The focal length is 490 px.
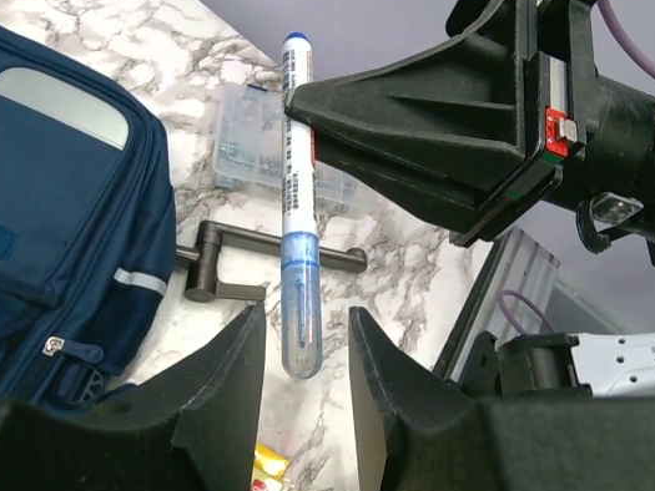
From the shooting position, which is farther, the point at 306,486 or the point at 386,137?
the point at 306,486

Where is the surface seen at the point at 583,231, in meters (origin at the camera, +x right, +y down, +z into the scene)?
(0.109, -0.006, 0.207)

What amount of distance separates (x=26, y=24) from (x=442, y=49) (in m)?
0.58

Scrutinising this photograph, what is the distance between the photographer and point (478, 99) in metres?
0.19

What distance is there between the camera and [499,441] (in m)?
0.03

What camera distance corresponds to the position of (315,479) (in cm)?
44.5

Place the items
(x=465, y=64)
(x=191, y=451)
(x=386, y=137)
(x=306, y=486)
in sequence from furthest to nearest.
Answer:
(x=306, y=486)
(x=465, y=64)
(x=386, y=137)
(x=191, y=451)

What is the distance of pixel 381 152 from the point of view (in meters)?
0.17

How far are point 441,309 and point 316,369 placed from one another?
496 mm

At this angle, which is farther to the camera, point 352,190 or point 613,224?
point 352,190

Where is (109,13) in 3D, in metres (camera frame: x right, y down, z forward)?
(-0.283, -0.301, 0.635)

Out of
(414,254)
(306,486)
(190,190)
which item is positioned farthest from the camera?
(414,254)

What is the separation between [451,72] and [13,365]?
1.162ft

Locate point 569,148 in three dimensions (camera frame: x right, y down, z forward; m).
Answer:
(0.083, -0.033, 0.167)

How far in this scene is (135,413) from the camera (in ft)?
0.23

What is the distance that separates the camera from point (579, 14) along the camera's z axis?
0.19 meters

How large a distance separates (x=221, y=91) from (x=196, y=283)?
9.84 inches

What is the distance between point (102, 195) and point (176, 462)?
1.232 ft

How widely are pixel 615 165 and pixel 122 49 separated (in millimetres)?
599

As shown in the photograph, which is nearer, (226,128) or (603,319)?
(226,128)

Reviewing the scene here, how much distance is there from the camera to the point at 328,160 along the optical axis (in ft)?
0.61

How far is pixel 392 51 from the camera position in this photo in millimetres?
663

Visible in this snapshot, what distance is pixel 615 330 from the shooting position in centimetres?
72.7
